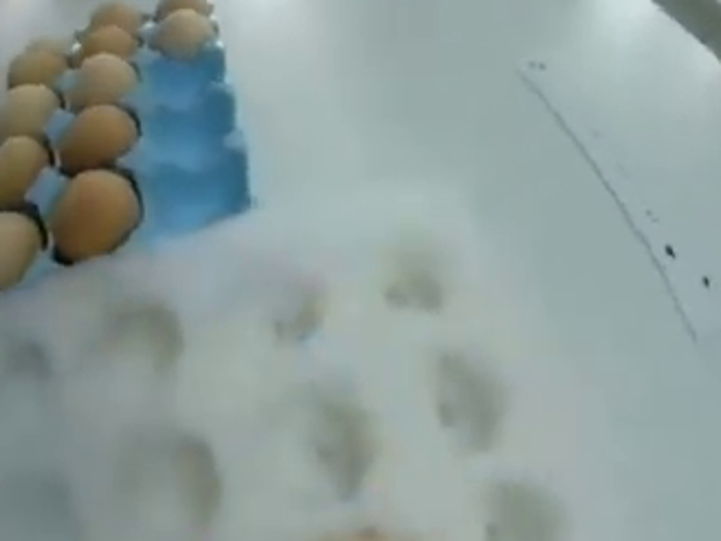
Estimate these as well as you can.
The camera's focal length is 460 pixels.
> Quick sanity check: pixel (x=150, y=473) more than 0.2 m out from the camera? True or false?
false
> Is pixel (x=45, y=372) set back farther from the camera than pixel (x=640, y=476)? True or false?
false
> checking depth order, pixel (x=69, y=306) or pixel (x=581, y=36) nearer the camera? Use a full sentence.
Of pixel (x=69, y=306) and pixel (x=581, y=36), nearest the camera position is pixel (x=69, y=306).
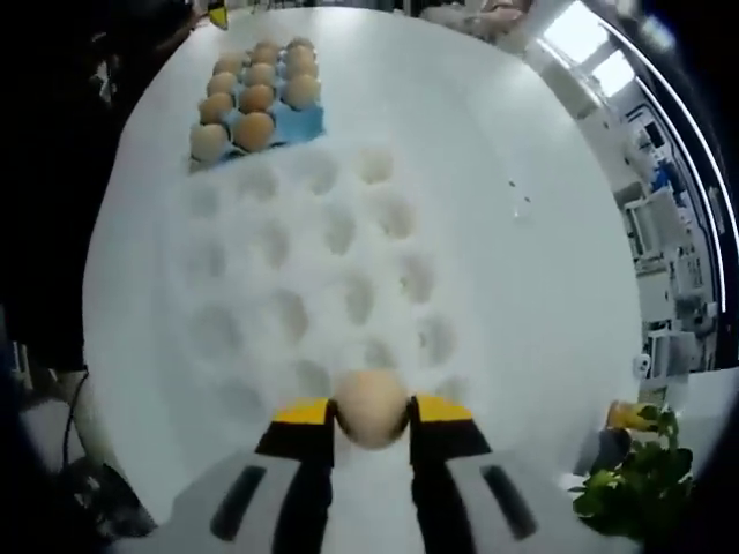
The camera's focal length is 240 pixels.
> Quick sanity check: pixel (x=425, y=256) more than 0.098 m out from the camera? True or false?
true
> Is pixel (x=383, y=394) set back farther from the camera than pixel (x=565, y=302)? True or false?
false
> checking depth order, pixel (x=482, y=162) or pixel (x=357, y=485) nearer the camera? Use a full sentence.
Of pixel (x=482, y=162) and pixel (x=357, y=485), nearest the camera position is pixel (x=357, y=485).
